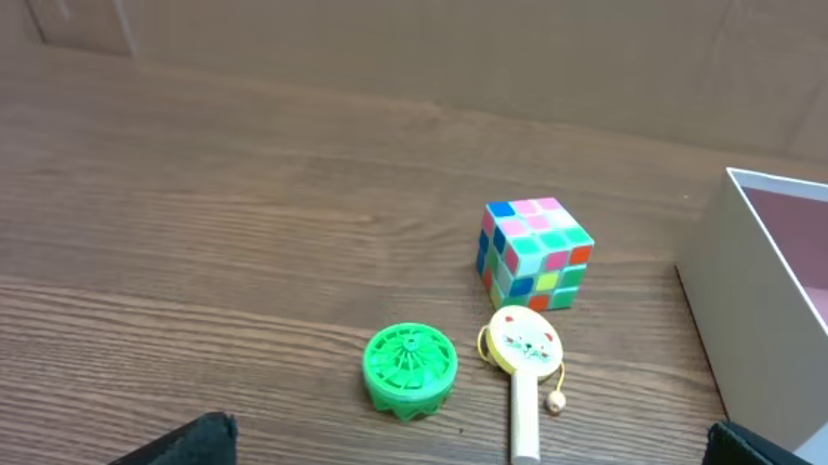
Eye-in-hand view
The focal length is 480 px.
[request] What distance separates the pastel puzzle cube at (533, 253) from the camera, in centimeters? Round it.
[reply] Approx. 30 cm.
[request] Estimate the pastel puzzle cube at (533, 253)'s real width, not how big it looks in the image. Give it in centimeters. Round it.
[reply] Approx. 8 cm.
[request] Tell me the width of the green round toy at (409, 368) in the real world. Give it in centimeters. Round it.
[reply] Approx. 5 cm.
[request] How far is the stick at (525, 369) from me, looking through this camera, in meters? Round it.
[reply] Approx. 0.28 m.
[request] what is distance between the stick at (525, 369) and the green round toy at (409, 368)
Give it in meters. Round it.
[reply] Approx. 0.07 m.
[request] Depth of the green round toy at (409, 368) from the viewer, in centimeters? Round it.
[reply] Approx. 26 cm.
